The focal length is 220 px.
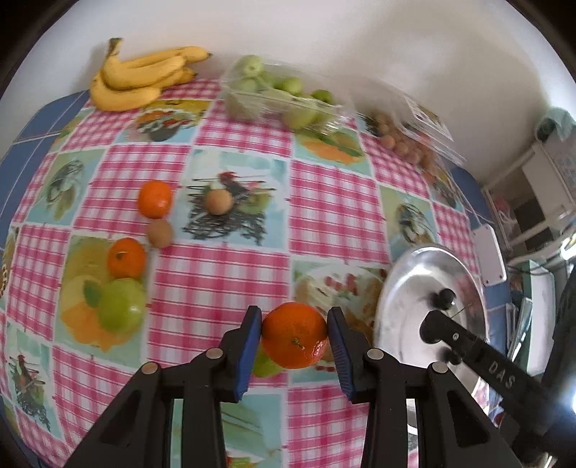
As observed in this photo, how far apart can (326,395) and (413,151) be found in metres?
0.410

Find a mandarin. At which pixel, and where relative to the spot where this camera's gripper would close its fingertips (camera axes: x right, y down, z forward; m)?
[293, 340], offset (0.001, 0.010, -0.023)

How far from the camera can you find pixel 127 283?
5.24 inches

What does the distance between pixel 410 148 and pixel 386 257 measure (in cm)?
24.9

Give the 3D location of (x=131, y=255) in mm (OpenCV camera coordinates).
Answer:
(-130, 2, 145)

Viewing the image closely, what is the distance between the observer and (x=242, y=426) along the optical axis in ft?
0.468

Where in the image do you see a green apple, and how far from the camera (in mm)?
(121, 304), 125 mm

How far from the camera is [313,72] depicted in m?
0.297

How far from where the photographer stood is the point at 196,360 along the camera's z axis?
7.1 centimetres

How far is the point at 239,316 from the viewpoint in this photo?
18.0cm

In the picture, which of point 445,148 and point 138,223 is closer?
point 138,223

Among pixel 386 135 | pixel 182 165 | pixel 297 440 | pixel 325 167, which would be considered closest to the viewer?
pixel 297 440

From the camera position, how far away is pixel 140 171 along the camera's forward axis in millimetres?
197

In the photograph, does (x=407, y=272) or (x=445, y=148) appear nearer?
(x=407, y=272)

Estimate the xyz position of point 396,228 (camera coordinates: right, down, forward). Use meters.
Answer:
(0.139, -0.033, 0.269)

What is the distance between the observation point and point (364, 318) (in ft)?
0.695

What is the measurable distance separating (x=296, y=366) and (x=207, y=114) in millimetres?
323

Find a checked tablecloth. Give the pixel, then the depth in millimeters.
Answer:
(223, 274), 189 millimeters

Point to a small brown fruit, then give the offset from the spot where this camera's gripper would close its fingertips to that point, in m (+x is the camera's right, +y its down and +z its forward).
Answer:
(160, 233), offset (-0.112, -0.052, 0.035)

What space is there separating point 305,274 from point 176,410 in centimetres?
17.5

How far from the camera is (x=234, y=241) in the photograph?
0.666 feet
